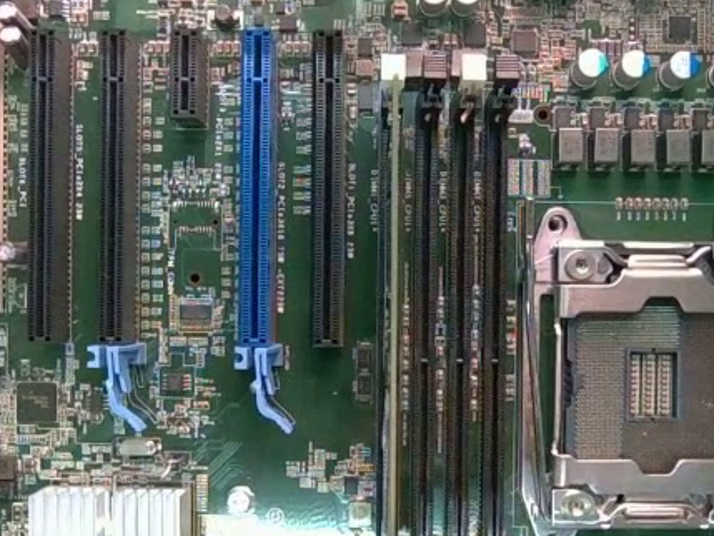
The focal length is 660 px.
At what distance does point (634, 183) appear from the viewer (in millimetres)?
196

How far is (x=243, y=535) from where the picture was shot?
192 mm

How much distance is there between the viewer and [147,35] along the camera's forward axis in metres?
0.20

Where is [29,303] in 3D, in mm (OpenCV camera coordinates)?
(-94, 10, 190)

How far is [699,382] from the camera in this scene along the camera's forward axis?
189mm

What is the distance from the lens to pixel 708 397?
18.8cm

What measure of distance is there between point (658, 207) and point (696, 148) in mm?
20

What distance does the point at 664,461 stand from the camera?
187 millimetres

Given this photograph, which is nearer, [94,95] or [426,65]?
[426,65]

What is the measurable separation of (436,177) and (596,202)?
4.9 cm

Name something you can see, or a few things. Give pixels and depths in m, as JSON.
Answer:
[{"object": "ram", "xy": [393, 307], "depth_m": 0.173}, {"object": "blue slot strip", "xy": [253, 182], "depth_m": 0.193}, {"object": "open CPU socket", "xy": [653, 382], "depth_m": 0.189}, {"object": "motherboard", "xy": [277, 531], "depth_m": 0.192}]

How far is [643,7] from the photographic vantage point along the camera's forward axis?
20.0 centimetres

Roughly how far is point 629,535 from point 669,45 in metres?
0.15

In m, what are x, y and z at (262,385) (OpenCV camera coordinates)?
(-0.027, 0.033, 0.183)

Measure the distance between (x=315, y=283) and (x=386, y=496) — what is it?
6.6 centimetres

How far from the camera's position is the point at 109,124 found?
19.6cm

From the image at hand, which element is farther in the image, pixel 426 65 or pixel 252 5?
pixel 252 5
